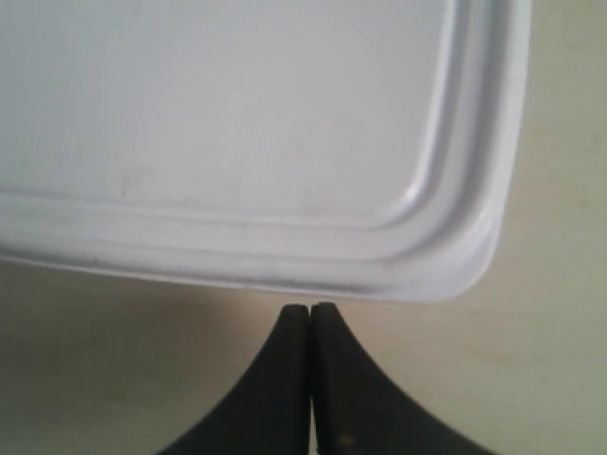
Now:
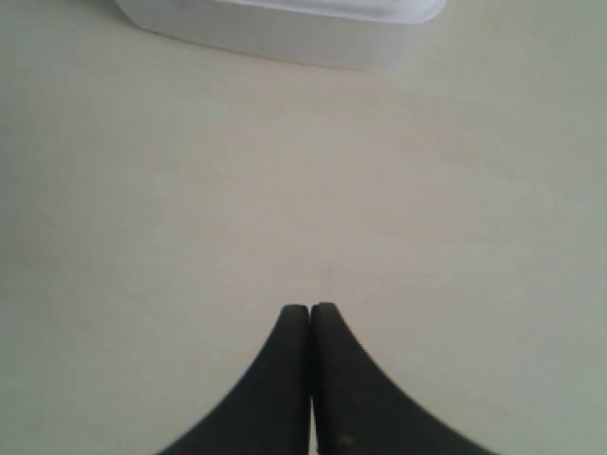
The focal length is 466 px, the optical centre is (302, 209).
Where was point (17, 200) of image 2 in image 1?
out of view
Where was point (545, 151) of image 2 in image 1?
out of view
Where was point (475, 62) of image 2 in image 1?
[556, 47]
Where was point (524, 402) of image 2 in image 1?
out of view
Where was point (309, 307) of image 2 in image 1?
on the gripper
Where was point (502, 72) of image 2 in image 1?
[604, 54]
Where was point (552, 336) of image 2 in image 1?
out of view
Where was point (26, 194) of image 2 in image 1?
out of view
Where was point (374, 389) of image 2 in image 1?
on the gripper
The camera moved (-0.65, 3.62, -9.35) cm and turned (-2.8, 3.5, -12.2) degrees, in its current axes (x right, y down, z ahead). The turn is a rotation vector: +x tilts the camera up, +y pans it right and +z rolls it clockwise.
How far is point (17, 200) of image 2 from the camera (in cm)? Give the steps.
Match in image 1: out of view, so can't triangulate
Depth by eye ≈ 28.0 cm
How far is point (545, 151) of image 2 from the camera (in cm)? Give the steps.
Match in image 1: out of view, so can't triangulate
Depth by eye ≈ 24.5 cm
